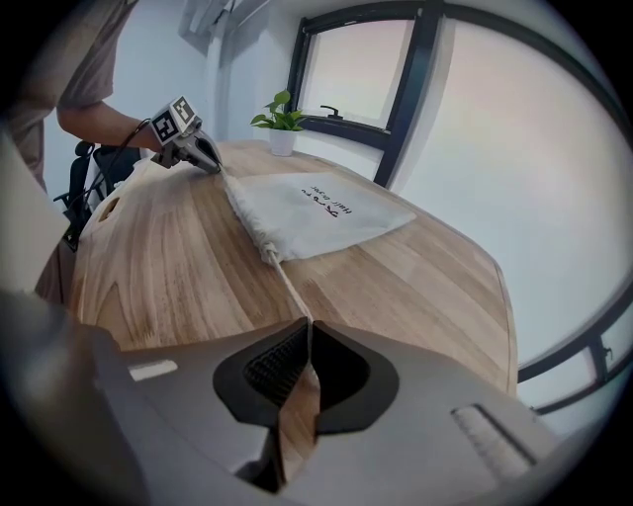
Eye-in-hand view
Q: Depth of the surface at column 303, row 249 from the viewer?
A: Approximately 6.6 in.
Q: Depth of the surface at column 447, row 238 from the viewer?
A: Approximately 10.9 in.
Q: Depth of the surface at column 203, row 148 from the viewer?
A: Approximately 10.9 in.
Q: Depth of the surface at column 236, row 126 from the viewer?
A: Approximately 40.5 in.
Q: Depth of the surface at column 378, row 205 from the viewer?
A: Approximately 12.0 in.
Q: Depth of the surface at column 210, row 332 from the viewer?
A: Approximately 3.5 in.
